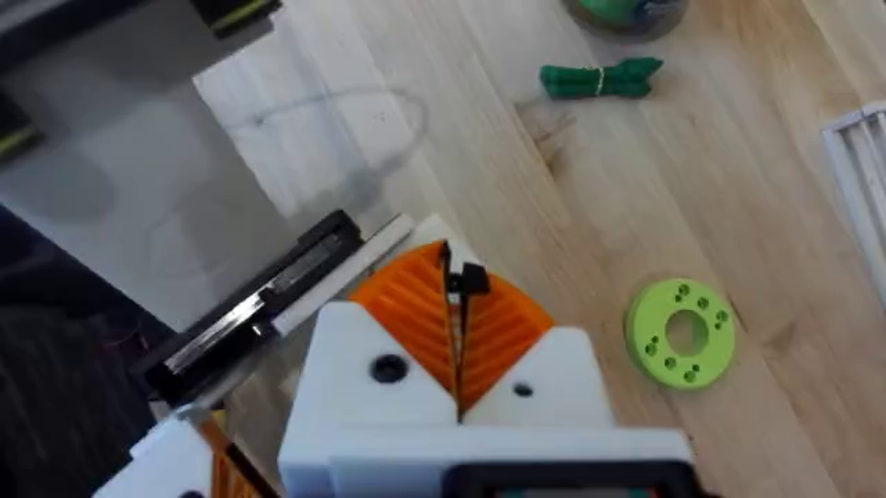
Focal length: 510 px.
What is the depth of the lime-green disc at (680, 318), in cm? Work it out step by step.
True span ≈ 8.7 cm
Edge pixels: (680, 278), (680, 388)
Apparent span = 388 - 278 = 110 px
Depth = focal length · true span / apparent span = 510 · 8.7 / 110 = 40.3 cm
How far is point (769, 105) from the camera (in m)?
0.475
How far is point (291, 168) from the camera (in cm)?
40.6
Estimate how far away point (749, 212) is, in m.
0.454
